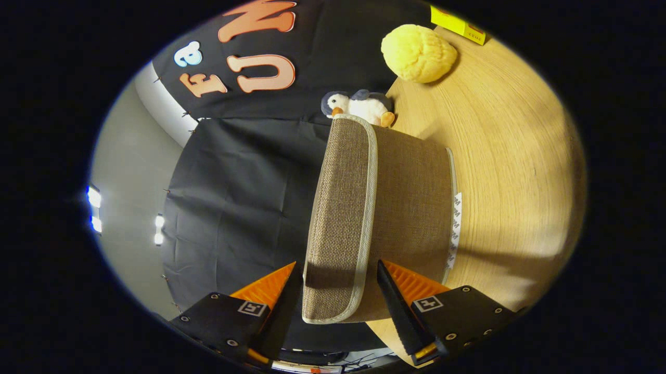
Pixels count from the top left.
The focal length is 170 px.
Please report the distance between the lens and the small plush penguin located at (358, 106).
~412 mm
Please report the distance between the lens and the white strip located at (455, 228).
~182 mm
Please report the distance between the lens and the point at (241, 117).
~907 mm
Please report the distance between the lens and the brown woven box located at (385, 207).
~166 mm
